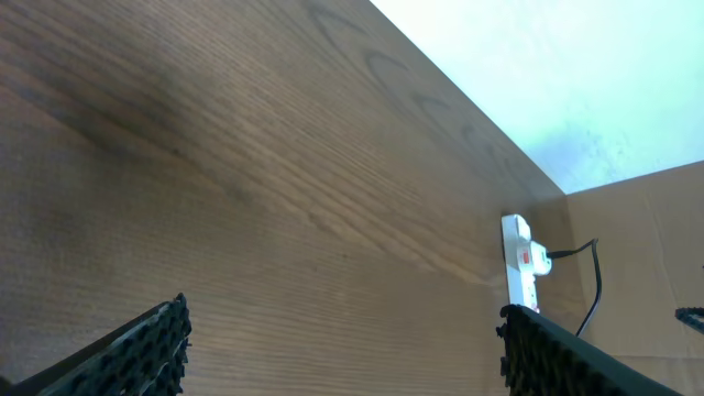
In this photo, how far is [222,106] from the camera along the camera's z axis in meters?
0.29

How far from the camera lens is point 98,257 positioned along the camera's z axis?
0.676ft

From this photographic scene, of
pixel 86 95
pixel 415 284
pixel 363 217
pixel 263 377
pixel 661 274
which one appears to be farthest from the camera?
pixel 661 274

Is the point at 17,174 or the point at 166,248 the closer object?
the point at 17,174

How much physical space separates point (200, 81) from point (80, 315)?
0.18 metres

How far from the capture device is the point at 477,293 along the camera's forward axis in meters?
0.52

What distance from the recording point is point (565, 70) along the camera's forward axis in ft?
2.00

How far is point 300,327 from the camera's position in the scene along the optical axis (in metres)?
0.29

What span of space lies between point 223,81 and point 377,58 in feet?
0.81

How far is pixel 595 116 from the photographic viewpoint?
2.330ft

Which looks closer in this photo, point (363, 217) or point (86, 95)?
point (86, 95)

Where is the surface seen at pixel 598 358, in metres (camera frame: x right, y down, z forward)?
(0.045, 0.029, 0.065)

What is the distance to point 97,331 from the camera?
0.649 ft

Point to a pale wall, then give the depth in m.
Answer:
(550, 76), 0.623 m

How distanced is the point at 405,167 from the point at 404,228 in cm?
8.3

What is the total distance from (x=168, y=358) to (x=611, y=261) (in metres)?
1.04

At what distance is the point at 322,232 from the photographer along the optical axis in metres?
0.34

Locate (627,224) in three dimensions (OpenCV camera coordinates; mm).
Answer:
(676, 65, 877)
